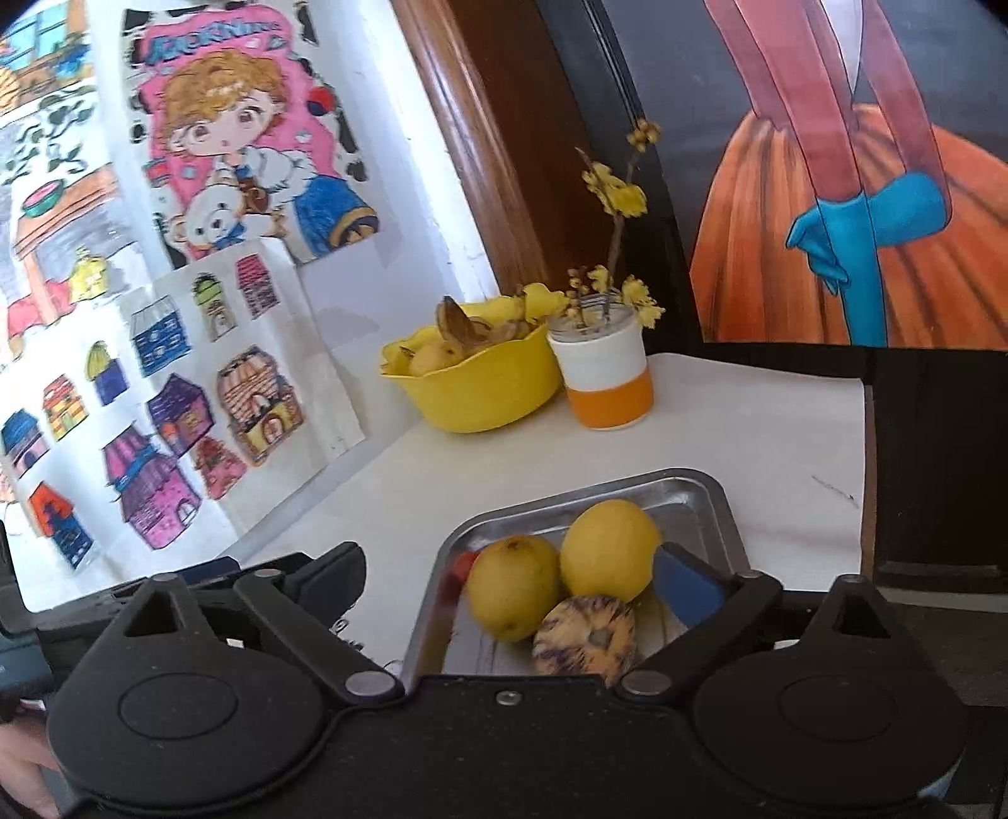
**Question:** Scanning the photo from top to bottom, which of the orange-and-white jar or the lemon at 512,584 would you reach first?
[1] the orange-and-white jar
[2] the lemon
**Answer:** 1

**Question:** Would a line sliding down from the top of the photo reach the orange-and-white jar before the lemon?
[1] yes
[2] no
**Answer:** 1

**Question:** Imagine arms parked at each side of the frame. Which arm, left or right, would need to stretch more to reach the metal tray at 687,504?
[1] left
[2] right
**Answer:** 1

